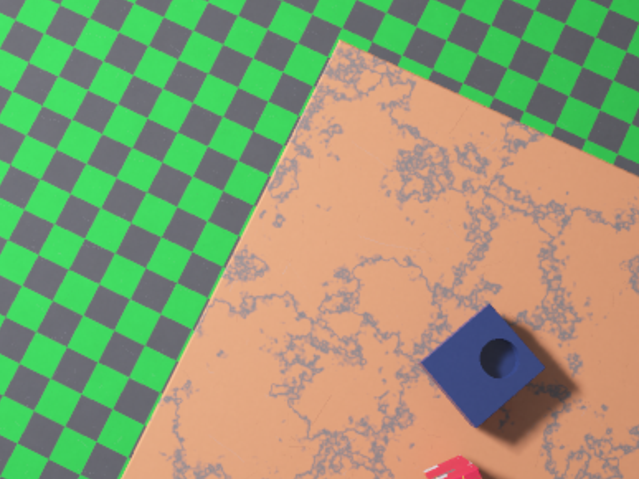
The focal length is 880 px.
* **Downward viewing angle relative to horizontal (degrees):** 81°
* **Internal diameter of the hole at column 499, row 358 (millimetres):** 31 millimetres
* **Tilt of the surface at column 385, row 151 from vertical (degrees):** 90°
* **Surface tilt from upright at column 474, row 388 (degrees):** 90°
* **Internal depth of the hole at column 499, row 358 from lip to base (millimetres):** 17 millimetres
